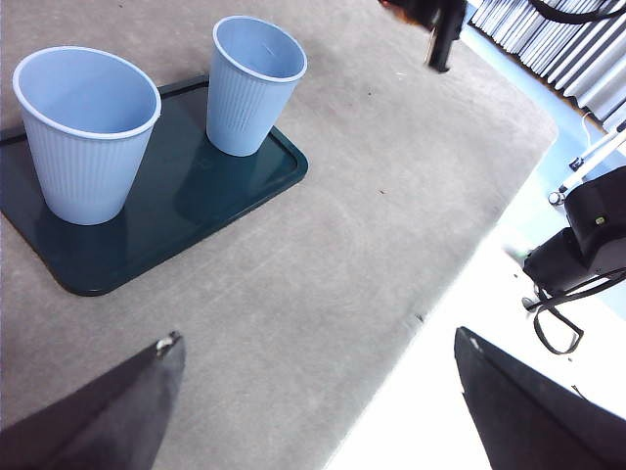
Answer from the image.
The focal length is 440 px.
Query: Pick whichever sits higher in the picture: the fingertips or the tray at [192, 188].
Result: the tray at [192, 188]
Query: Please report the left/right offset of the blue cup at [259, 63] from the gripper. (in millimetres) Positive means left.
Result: 60
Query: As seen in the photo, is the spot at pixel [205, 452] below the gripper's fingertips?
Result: yes
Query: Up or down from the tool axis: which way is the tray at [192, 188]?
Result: down
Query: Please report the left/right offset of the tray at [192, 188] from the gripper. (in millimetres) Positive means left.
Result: 117
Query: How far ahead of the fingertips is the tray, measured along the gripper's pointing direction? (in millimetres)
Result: 286
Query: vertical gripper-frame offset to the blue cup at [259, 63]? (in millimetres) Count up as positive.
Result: 77
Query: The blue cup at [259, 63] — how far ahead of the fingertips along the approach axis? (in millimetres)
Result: 354
